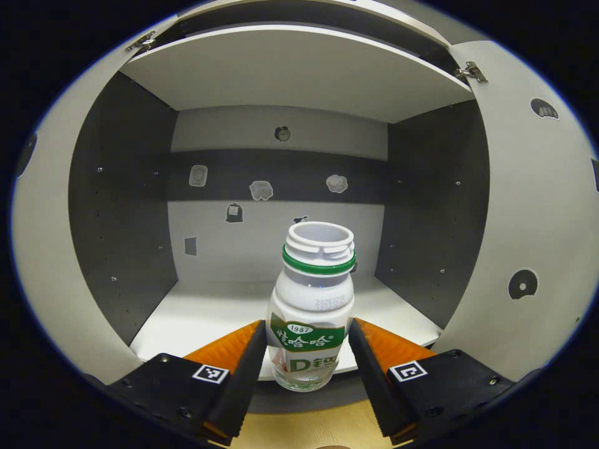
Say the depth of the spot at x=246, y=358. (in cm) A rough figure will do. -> 7 cm
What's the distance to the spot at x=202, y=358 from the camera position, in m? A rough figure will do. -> 0.07 m
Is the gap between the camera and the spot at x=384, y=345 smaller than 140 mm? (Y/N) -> Y
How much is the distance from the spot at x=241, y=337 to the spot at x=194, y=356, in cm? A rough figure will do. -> 3 cm
